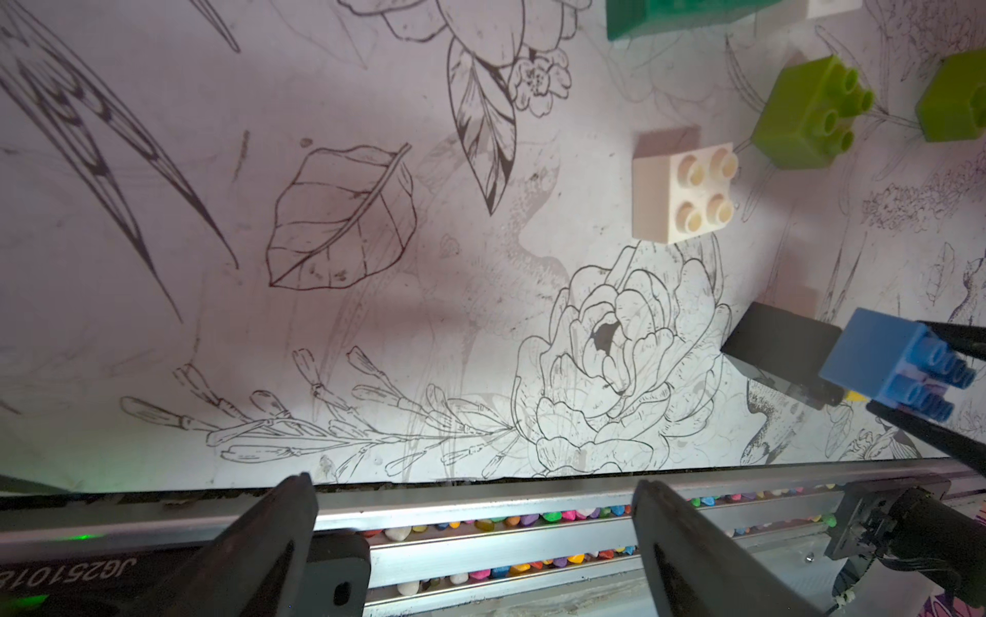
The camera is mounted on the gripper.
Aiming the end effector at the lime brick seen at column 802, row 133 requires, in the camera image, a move up.
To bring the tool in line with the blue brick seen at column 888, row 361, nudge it right.
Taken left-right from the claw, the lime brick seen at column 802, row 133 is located 0.138 metres to the right.
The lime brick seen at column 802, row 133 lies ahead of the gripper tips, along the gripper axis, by 0.099 metres.
